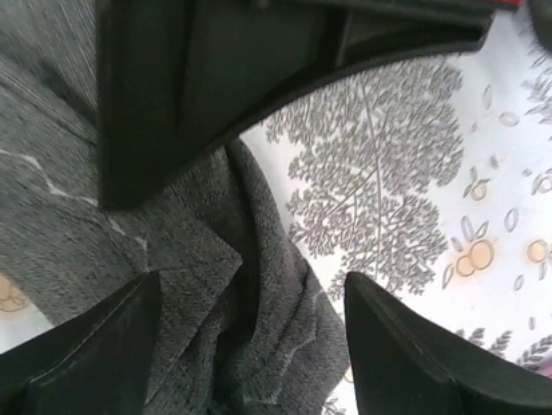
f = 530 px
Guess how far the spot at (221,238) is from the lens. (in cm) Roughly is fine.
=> 17 cm.
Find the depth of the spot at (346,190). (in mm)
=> Close to 194 mm.
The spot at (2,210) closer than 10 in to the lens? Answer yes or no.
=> yes
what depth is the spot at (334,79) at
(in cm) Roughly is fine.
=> Maybe 14 cm.
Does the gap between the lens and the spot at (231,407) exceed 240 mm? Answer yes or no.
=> no
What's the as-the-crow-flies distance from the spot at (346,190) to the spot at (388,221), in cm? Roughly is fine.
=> Approximately 2 cm.
